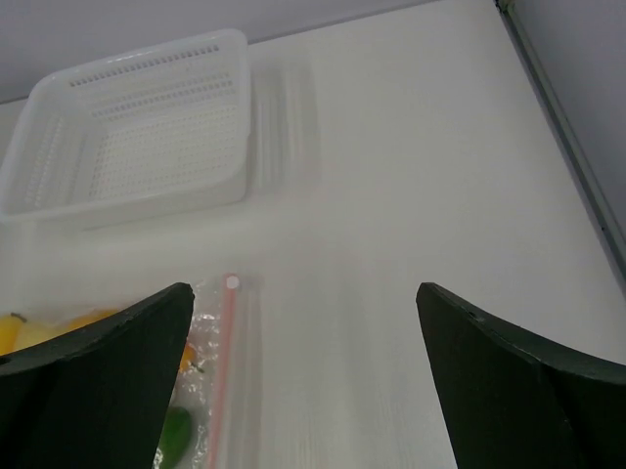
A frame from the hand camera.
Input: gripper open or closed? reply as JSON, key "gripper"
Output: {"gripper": "open"}
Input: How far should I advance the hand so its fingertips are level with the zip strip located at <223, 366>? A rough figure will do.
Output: approx. 89 mm
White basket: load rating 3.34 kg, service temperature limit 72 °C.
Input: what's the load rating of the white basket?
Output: 3.34 kg
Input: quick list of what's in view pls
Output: white basket, clear zip bag with colourful items, black gripper fingers
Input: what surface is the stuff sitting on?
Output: It's on a smooth, plain white tabletop.
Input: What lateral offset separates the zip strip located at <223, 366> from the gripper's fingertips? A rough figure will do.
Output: 99 mm left
